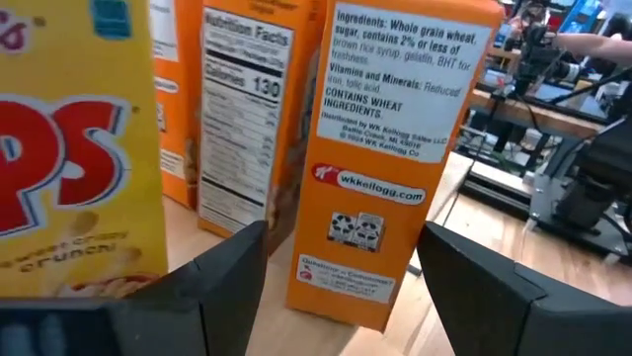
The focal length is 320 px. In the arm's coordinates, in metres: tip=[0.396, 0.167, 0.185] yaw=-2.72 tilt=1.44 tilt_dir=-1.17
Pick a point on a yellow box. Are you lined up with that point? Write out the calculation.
Yellow box: pixel (68, 148)
Spot straight below the gripper: (340, 262)
Offset right in the picture ≈ -0.067 m
Offset up in the picture ≈ -0.029 m, after correcting for the viewing angle (in raw pixels, the point is above the landing spot)
Picture right, in the arm's axes = (cos(yaw), sin(yaw)) = (cos(-2.72), sin(-2.72)) = (-0.912, -0.409)
Picture up, in the arm's axes = (-sin(yaw), cos(yaw)) = (0.409, -0.912)
Move = offset right × picture right + offset up × picture up = -0.067 × (-0.912, -0.409) + (-0.029) × (0.409, -0.912) = (0.049, 0.054) m
New position = tip + move = (0.396, 0.167) + (0.049, 0.054) = (0.445, 0.221) m
Length of the move = √(0.049² + 0.054²) = 0.073 m
Lined up (within 0.02 m)? 0.073 ≥ 0.02, so no
